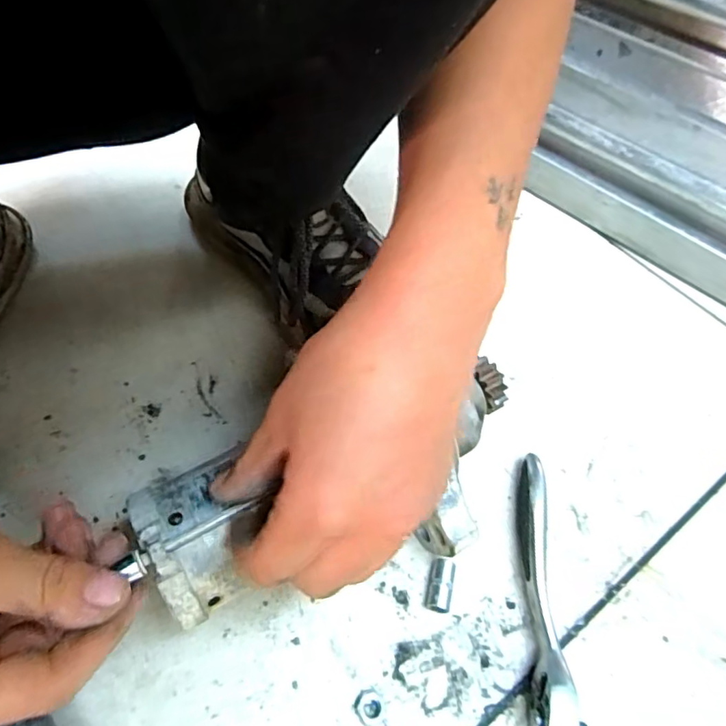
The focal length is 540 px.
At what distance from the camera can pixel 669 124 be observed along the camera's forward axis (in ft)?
1.374

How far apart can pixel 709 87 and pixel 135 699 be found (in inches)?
20.44

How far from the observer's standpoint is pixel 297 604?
0.289 m

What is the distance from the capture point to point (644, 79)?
414mm

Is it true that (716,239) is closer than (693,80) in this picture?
No

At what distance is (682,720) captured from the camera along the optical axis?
0.278 meters

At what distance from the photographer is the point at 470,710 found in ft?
0.888

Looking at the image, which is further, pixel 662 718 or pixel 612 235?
pixel 612 235

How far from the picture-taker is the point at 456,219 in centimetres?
19.9

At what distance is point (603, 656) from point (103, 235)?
0.454m

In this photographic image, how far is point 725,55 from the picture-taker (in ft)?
1.237

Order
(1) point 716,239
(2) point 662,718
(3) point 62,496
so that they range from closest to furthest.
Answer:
(2) point 662,718, (3) point 62,496, (1) point 716,239

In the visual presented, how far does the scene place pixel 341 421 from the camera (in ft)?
0.601

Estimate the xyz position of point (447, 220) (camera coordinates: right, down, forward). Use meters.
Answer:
(0.031, -0.052, 0.197)

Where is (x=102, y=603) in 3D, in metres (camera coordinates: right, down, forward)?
(-0.097, 0.089, 0.200)

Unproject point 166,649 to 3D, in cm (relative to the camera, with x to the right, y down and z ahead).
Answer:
(-9.9, 14.3, 27.2)

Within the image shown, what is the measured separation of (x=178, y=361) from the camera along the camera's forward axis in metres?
0.371

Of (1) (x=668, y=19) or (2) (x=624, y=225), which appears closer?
(1) (x=668, y=19)

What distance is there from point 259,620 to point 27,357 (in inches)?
9.28

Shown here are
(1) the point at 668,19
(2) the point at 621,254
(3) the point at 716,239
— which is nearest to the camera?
(1) the point at 668,19

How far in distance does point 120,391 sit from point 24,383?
0.207 ft

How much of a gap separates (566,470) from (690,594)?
90 mm

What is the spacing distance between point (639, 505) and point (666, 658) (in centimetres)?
8.4
